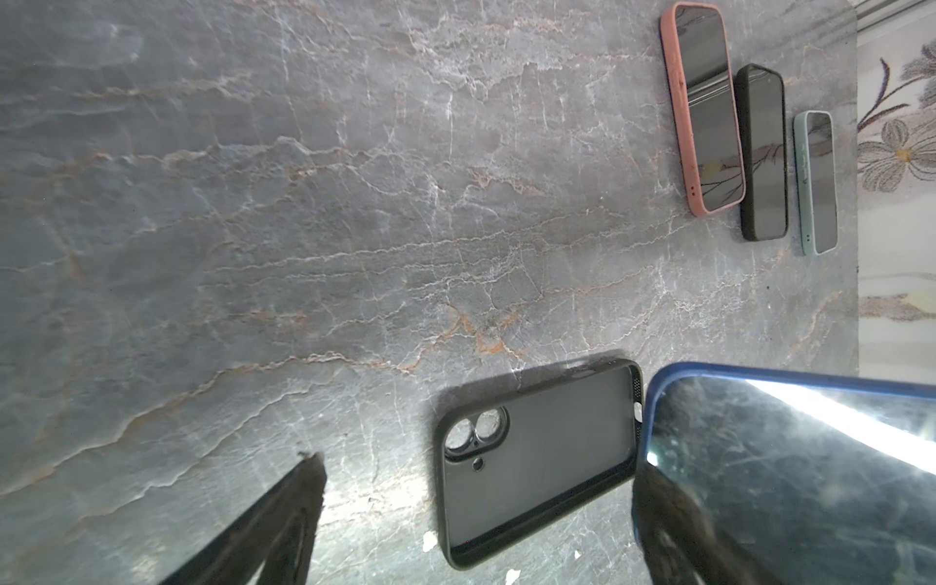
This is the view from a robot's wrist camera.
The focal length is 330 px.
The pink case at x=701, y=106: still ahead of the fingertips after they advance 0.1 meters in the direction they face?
Yes

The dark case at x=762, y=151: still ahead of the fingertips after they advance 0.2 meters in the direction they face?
Yes

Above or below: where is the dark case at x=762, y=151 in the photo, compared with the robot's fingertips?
Above

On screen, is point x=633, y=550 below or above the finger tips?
Below

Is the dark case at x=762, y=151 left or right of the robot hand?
Right

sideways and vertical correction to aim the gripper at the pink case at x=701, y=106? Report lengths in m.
Right 0.18 meters / up 0.09 meters

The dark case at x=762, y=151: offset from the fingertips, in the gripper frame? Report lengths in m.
Right 0.27 meters / up 0.06 meters / forward 0.26 meters

